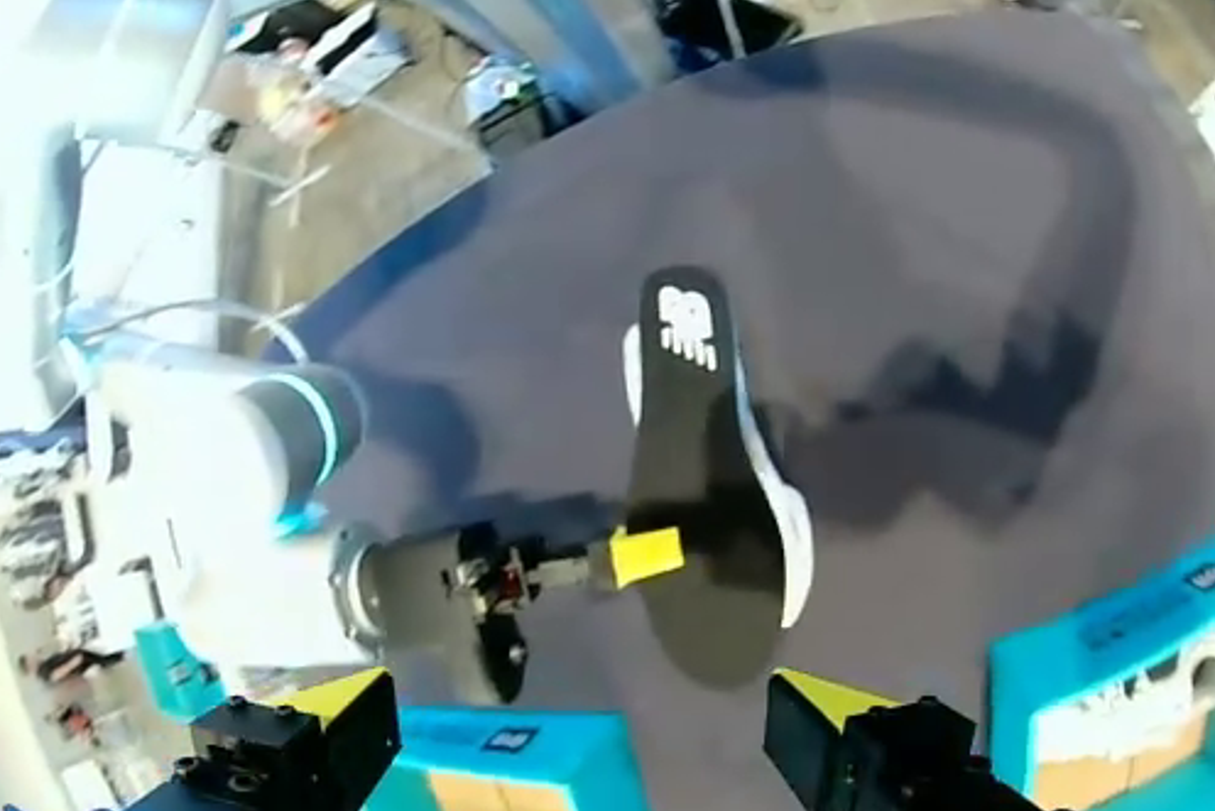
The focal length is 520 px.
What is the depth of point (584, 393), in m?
0.522
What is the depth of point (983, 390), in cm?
35.8
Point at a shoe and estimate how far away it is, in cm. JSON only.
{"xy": [787, 501], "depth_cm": 42.6}
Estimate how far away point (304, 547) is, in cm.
30.3
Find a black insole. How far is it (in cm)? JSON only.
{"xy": [716, 611], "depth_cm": 28.1}
